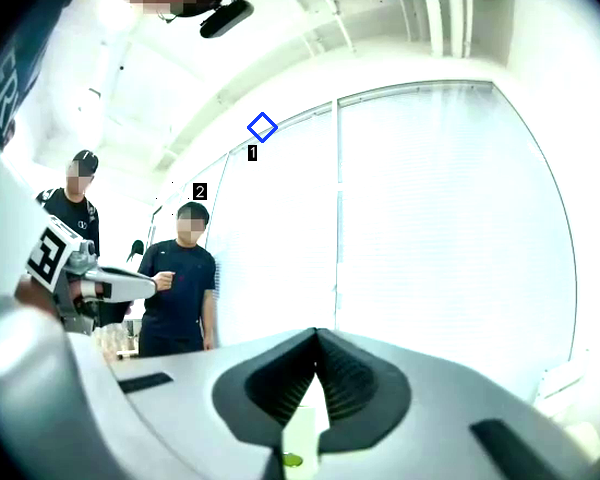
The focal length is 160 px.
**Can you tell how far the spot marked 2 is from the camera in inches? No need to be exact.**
93

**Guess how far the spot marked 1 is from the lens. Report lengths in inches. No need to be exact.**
53

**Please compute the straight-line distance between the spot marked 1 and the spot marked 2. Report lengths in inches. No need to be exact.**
80

